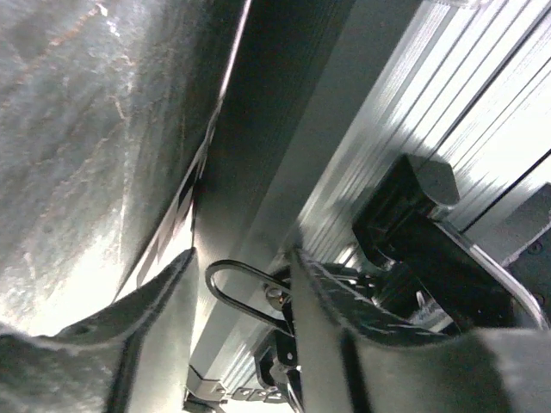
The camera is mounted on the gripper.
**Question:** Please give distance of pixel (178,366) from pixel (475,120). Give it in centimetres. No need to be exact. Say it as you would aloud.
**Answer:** Eleven centimetres.

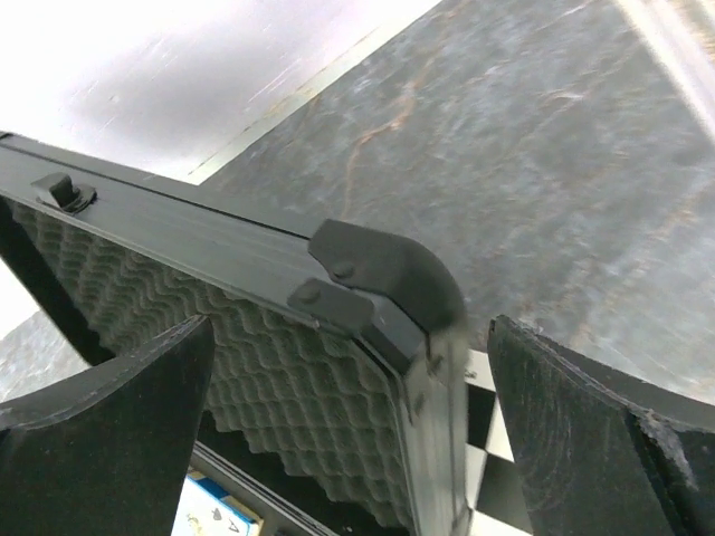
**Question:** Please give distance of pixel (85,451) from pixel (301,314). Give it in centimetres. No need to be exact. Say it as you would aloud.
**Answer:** Six centimetres.

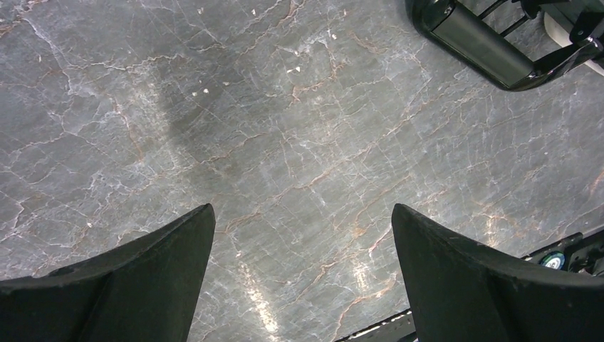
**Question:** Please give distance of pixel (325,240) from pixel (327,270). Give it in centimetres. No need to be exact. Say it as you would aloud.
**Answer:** Four centimetres.

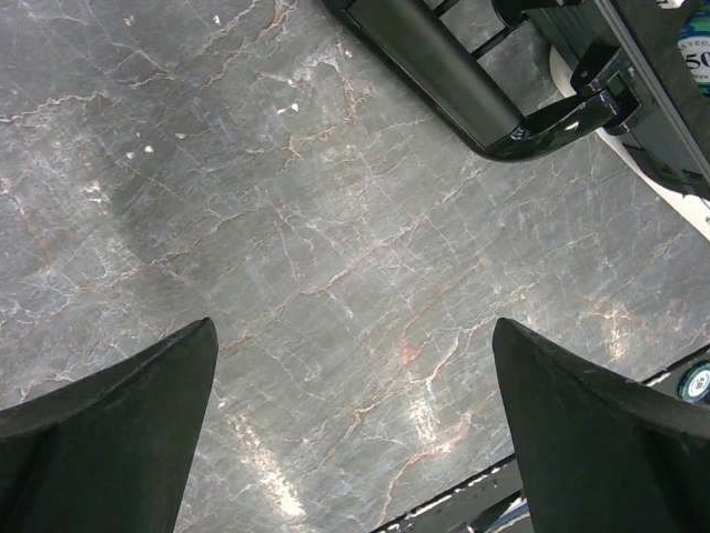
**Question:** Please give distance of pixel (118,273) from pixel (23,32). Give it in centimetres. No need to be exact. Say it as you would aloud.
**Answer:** Nine centimetres.

